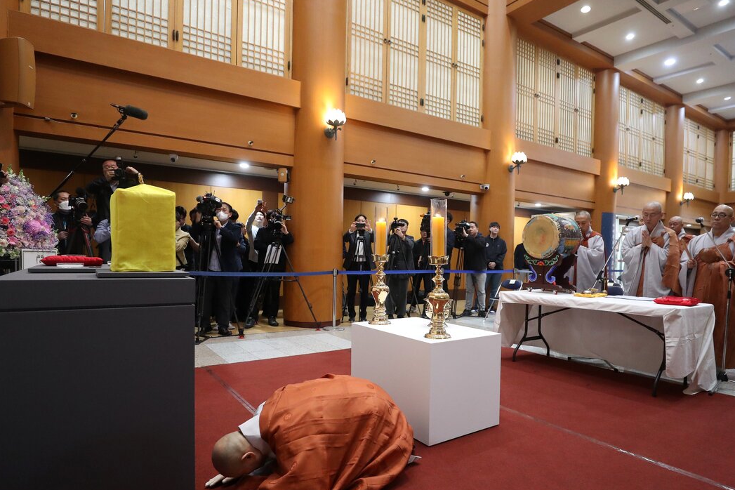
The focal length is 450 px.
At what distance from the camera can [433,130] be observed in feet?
25.9

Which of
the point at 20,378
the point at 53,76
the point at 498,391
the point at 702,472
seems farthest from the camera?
the point at 53,76

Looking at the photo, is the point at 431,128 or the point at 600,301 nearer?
the point at 600,301

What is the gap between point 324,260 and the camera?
6.42 meters

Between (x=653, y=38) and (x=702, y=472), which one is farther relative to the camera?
(x=653, y=38)

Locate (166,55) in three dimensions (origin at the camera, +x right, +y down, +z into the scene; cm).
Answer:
(-238, -225, 572)

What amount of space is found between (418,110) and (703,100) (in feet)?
34.7

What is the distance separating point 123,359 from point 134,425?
219 mm

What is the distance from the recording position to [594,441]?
2459mm

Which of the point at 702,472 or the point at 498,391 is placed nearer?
the point at 702,472

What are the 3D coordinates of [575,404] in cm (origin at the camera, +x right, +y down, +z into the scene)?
(150, 115, 312)

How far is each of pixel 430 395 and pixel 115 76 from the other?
5.22m

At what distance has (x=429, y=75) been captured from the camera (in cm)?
813

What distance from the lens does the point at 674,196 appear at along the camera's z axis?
1277cm

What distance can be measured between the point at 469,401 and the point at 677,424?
4.62 feet

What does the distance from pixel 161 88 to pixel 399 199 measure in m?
6.18

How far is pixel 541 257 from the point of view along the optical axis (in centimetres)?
410

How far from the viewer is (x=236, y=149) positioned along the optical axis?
6.22m

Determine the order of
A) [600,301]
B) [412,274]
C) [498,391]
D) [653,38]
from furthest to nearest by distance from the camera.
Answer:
[653,38] → [412,274] → [600,301] → [498,391]

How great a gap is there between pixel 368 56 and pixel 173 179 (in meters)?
4.03

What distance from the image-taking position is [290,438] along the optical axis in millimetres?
1752

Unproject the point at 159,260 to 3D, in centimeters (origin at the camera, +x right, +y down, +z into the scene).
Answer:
(-71, 6, 163)

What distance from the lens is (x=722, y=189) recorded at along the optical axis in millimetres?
14646
